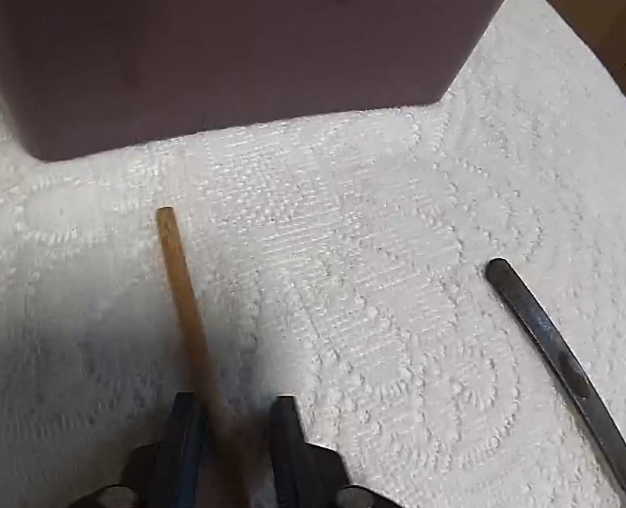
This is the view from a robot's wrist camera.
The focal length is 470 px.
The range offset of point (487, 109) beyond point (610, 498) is 6.6 cm.
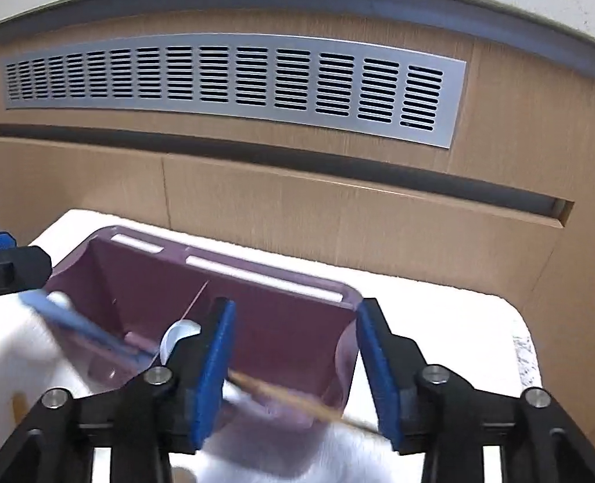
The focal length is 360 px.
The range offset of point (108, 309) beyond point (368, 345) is 13.9 cm.
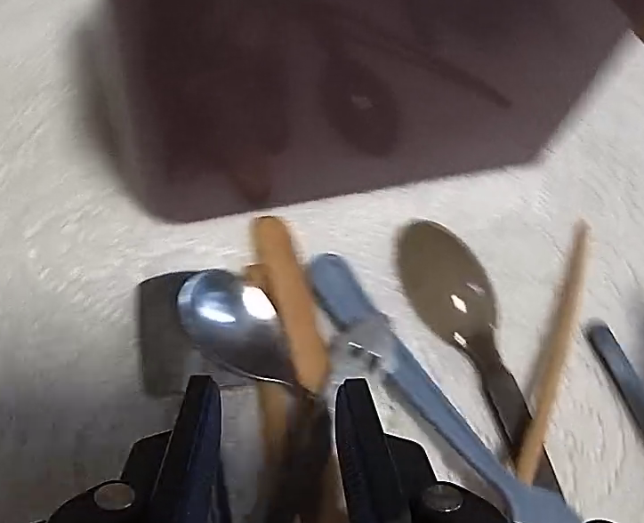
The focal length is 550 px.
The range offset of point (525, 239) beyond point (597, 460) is 3.9 cm.
